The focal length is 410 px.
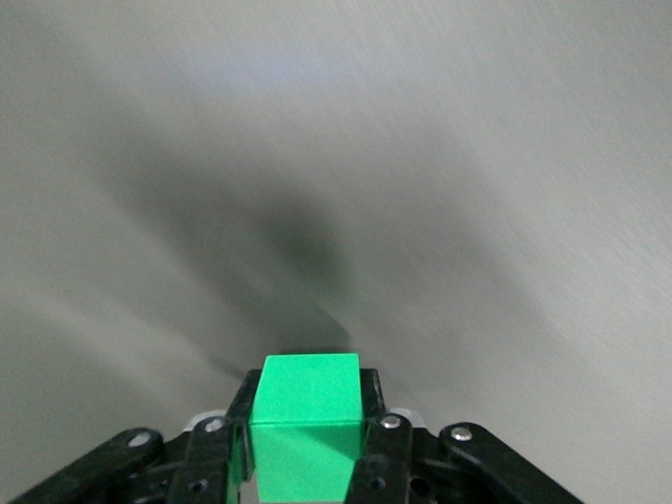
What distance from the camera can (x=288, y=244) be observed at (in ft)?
0.48

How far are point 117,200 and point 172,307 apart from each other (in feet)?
0.15

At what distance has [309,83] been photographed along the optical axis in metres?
0.12

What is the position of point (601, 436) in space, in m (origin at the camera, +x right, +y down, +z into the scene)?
(0.115, 0.079, 0.177)

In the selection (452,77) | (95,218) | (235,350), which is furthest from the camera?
(235,350)

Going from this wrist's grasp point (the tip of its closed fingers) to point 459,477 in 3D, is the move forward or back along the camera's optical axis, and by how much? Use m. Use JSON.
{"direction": "back", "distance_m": 0.063}

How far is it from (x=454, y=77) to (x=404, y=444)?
107mm

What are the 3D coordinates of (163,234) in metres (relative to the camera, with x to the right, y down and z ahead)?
(-0.063, -0.008, 0.146)

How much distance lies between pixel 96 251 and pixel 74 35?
2.79 inches

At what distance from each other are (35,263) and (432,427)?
173 mm

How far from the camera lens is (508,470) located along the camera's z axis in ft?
0.31

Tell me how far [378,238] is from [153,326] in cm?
9.5

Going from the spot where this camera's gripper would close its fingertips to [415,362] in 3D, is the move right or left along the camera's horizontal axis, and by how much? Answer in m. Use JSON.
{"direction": "right", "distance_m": 0.041}

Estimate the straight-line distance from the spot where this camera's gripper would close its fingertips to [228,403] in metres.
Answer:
0.04

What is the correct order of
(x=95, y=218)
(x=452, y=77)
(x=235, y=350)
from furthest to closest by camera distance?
(x=235, y=350) → (x=95, y=218) → (x=452, y=77)

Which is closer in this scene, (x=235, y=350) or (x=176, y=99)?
(x=176, y=99)

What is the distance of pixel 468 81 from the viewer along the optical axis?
12.3 centimetres

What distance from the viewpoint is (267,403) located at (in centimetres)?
13.0

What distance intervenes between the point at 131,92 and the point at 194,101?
0.02 meters

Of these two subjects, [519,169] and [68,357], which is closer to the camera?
[519,169]

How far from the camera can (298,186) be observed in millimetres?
138

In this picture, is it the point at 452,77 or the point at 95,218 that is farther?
the point at 95,218

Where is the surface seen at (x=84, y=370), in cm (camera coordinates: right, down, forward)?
(-10.8, 4.8, 17.0)

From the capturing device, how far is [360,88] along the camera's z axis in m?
0.12

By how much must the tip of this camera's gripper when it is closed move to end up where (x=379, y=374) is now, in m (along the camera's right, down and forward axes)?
(0.027, -0.014, 0.003)

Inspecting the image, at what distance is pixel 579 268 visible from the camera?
146mm

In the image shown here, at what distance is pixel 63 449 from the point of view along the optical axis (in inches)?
7.43
